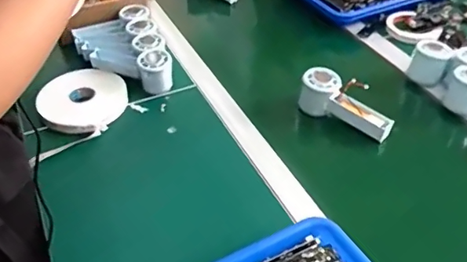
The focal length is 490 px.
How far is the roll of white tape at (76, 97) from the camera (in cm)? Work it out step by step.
Edges: (35, 101), (128, 101)
Actual size: about 15.6 cm
Apparent size = 128 - 35 = 93 px
Distance from the camera = focal length * actual size / apparent size = 490 * 15.6 / 93 = 82.2 cm
